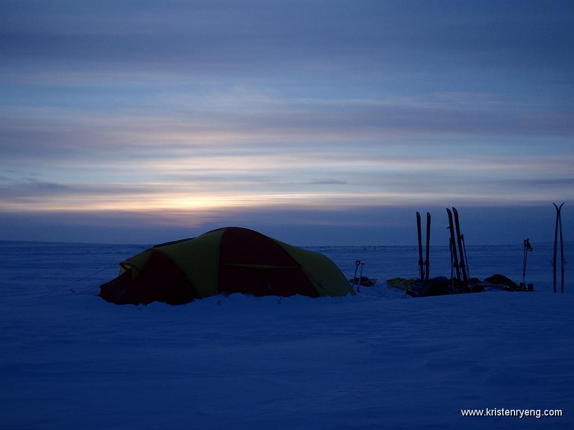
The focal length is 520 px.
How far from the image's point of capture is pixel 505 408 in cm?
475

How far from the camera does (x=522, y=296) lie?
1222 cm

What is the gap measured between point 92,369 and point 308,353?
282 cm

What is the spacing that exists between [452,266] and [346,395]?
11.5 meters

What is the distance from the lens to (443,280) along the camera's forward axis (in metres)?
15.8

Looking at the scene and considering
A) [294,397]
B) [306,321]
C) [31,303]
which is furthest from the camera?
[31,303]

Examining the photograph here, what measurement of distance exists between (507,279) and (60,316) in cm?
1354

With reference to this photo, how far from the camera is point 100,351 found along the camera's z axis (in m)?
7.45

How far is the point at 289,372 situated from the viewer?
627cm

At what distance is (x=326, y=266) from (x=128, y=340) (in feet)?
22.4

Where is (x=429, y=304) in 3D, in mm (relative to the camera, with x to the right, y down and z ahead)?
(3195, 2003, 11734)

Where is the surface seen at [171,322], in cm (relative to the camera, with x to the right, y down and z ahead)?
(-227, 210, 1026)

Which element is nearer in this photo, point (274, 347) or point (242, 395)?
point (242, 395)

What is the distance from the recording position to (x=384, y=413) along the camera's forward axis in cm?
469

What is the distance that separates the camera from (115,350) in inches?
297

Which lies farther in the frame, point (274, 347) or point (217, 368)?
point (274, 347)

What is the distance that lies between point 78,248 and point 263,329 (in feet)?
233

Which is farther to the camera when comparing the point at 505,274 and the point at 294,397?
the point at 505,274

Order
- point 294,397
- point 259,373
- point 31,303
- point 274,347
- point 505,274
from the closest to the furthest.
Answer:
1. point 294,397
2. point 259,373
3. point 274,347
4. point 31,303
5. point 505,274

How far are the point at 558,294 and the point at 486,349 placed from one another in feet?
22.3

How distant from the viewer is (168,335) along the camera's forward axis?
8.94 metres

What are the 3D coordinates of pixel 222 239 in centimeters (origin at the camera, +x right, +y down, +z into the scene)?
(-161, 61, 1313)

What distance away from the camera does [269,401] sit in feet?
17.0
